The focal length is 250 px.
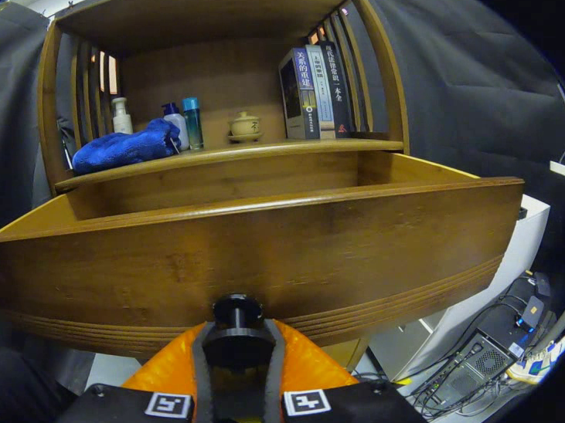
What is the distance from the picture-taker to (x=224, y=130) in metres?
0.654

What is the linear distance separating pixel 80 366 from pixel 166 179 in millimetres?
834

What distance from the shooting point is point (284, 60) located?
535mm

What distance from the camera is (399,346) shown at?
0.587 m

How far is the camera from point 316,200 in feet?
0.479

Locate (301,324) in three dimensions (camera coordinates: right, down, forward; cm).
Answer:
(1.7, 9.6, 17.1)

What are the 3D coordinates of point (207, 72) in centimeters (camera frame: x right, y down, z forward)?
(-18.7, -45.2, 58.3)

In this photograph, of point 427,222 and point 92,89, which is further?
point 92,89

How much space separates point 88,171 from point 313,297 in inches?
16.07

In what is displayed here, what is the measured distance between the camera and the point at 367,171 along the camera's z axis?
0.447 metres

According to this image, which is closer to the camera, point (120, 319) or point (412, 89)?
point (120, 319)

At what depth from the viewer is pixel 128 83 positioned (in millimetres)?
537

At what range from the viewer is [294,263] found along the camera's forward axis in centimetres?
15.5

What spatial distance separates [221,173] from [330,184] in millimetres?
206

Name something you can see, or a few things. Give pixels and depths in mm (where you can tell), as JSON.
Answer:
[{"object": "countertop", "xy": [280, 149], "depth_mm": 331}, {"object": "wooden drawer", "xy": [172, 263], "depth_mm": 140}, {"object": "round dark knob", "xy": [238, 311]}, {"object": "white cabinet", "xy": [519, 257]}, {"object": "blue cloth", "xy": [126, 147], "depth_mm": 335}, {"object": "white pump bottle", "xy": [120, 116], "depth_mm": 483}]

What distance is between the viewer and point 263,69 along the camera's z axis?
610 mm

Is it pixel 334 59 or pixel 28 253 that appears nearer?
pixel 28 253

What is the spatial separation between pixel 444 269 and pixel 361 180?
30.7 cm
